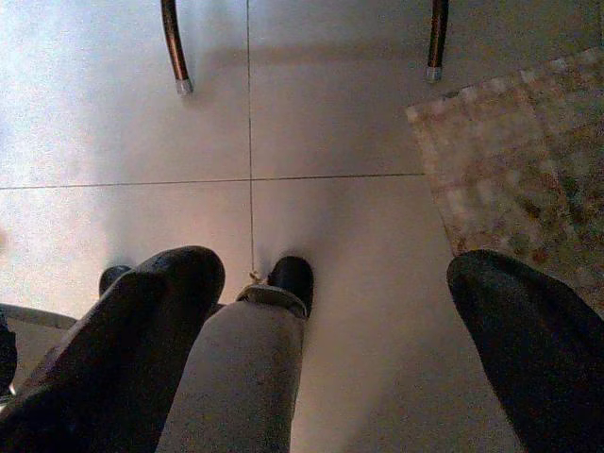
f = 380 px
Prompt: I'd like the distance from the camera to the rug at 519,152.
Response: 0.62 metres.

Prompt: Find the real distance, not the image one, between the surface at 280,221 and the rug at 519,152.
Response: 0.40 metres.

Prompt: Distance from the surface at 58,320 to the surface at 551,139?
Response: 0.72 metres.

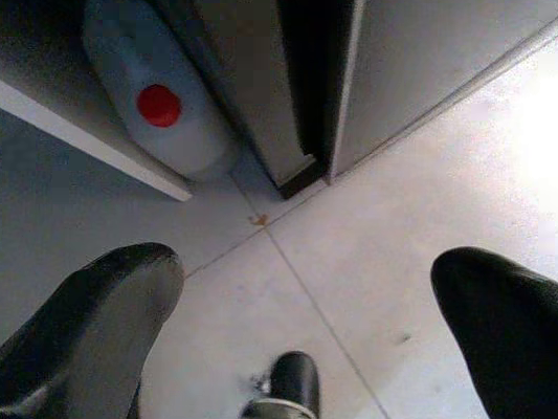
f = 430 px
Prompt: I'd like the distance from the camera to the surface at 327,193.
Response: 0.65 metres.

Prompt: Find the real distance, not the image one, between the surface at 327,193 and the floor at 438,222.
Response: 0.17 metres.

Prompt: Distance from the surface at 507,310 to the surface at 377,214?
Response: 0.57 metres.

